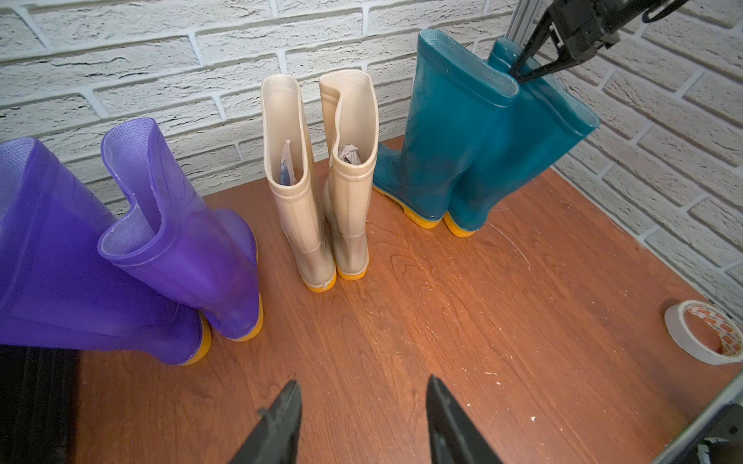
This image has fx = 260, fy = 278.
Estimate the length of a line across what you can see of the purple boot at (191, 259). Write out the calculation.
Physical size ≈ 26.6 cm
Edges: (103, 161), (257, 332)
Size in the image = sqrt((257 - 103)^2 + (332 - 161)^2) = 230 px
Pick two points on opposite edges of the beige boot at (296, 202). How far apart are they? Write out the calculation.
Physical size ≈ 29.1 cm
Edges: (272, 76), (314, 291)
Size in the image = sqrt((314 - 272)^2 + (291 - 76)^2) = 219 px
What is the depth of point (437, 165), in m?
0.41
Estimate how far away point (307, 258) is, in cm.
35.2
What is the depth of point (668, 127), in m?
0.48
